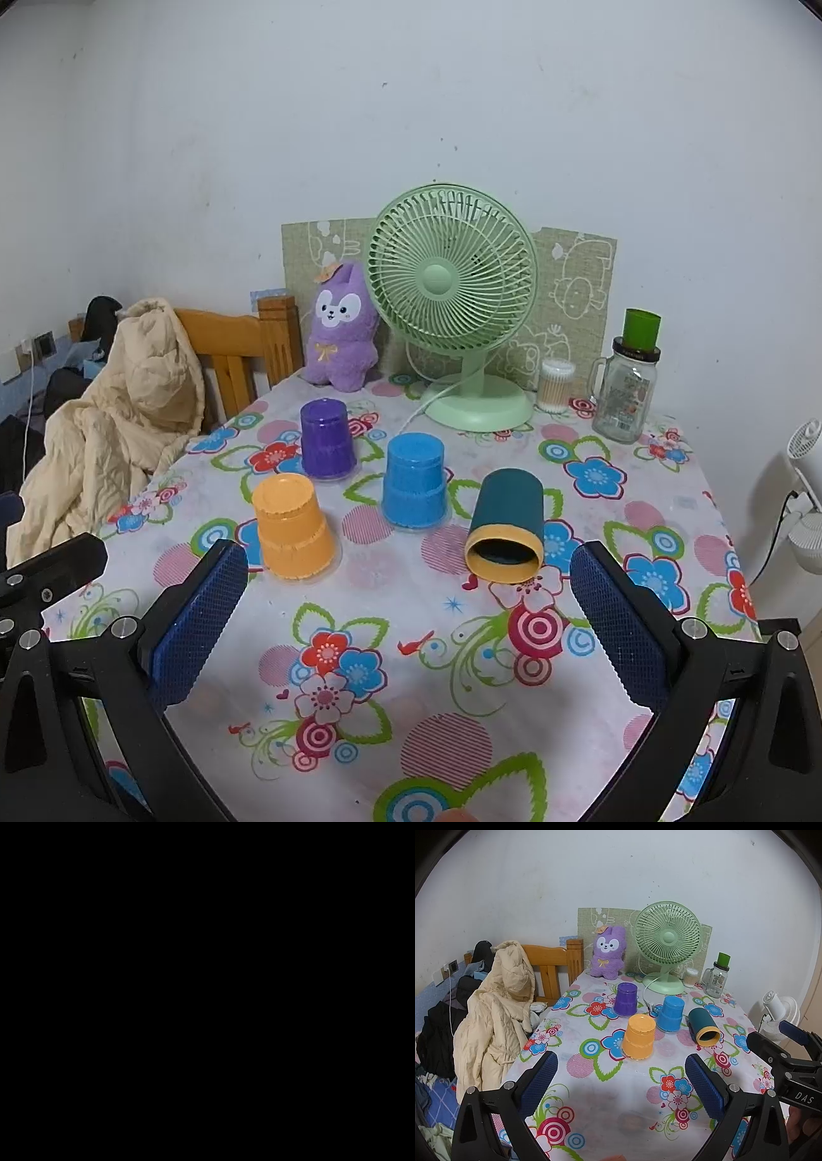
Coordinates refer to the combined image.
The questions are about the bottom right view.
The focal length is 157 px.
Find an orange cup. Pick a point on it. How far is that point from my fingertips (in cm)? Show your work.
Where the fingertips would meet: at (619, 1048), depth ≈ 13.1 cm
Orange cup: at (639, 1036), depth ≈ 28.0 cm
Forward = object depth - fingertip depth = 28.0 - 13.1 = 14.9 cm
Right of the fingertips ≈ 3.6 cm
Down from the fingertips ≈ 1.8 cm
Distance = √(forward² + right² + down²) = √(14.9² + 3.6² + 1.8²) = 15.4 cm
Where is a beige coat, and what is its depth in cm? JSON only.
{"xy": [501, 1008], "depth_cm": 41.5}
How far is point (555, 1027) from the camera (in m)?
0.37
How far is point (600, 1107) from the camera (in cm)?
22.3
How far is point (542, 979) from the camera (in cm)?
73.7
